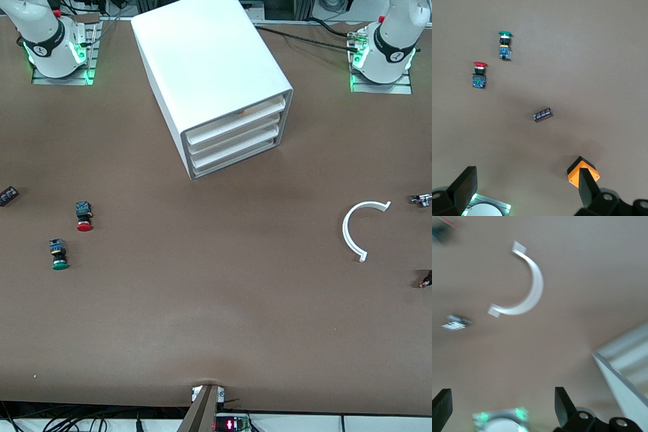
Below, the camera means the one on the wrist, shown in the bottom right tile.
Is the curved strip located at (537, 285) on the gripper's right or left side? From what I can see, right.
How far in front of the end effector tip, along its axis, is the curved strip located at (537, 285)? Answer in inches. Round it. Still 12 inches.
